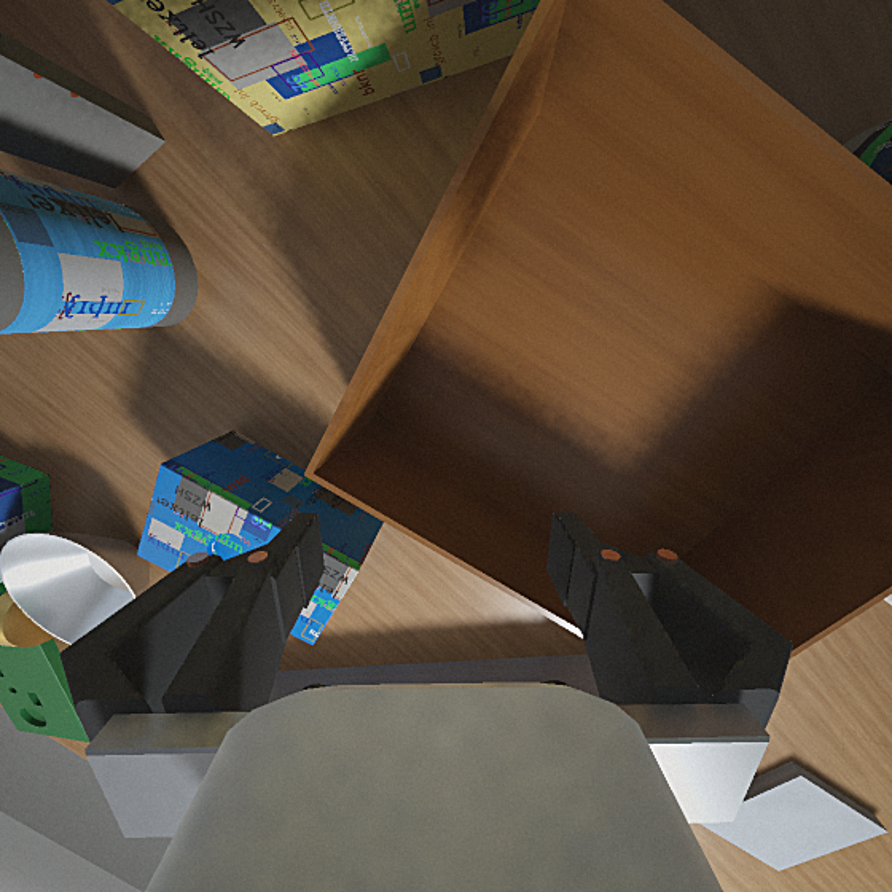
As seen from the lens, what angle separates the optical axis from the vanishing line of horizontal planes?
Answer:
68°
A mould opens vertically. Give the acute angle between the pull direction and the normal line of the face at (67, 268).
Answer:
90°
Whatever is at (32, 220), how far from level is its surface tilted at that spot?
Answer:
90°
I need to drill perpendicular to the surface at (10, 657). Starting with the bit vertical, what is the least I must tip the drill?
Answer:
0°
